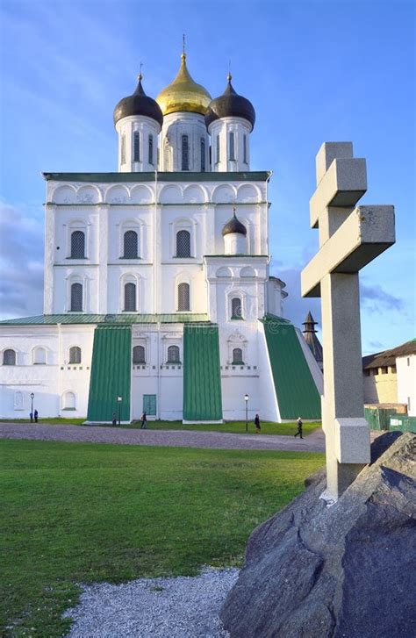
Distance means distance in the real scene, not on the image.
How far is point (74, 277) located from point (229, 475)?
24.6 m

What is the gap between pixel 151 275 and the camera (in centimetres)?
3419

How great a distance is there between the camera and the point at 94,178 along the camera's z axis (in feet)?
114

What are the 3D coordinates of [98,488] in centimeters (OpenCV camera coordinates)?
(-181, 281, 996)

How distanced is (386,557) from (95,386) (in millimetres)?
26383

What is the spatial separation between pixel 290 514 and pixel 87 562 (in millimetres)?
2338

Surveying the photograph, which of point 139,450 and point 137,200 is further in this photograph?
point 137,200

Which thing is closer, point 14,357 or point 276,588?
point 276,588

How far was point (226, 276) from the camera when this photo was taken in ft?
104

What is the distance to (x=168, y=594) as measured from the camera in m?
5.31

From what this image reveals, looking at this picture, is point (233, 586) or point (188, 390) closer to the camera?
point (233, 586)

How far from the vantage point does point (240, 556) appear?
6.46m

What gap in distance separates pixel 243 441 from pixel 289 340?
10528 millimetres

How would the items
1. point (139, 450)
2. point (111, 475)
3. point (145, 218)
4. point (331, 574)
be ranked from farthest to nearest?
point (145, 218) > point (139, 450) > point (111, 475) > point (331, 574)

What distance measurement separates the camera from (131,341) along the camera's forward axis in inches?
1207

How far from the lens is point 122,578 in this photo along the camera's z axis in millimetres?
5691

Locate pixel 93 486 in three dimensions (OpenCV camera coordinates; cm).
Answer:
(-193, 282, 1011)

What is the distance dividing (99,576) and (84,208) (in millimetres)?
30678

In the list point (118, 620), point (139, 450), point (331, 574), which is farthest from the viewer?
point (139, 450)

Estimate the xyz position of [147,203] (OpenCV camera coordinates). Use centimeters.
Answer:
(-348, -670, 3475)

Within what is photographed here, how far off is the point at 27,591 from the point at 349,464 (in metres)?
3.03

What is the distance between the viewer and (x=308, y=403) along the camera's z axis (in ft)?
93.2

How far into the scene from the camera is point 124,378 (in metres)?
29.5
